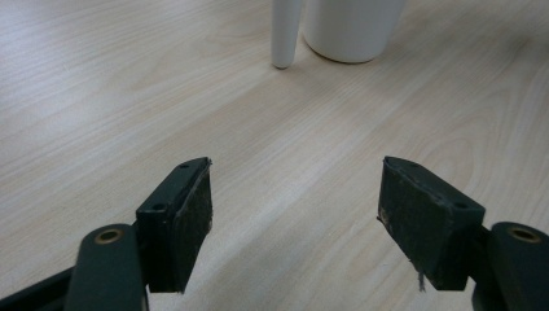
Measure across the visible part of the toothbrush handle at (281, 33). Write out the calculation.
True span ≈ 1.8 cm
Edges: (271, 33), (297, 34)
Apparent span = √((297 − 271)² + (34 − 33)²) = 26 px
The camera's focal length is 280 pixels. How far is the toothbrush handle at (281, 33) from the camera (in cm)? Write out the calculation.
Depth = focal length × true span / apparent span = 280 × 1.8 / 26 = 19.4 cm
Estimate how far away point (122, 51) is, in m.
0.214
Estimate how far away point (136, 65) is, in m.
0.206
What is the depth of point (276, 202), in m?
0.148
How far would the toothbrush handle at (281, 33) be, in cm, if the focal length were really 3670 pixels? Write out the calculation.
Depth = focal length × true span / apparent span = 3670 × 1.8 / 26 = 254.1 cm
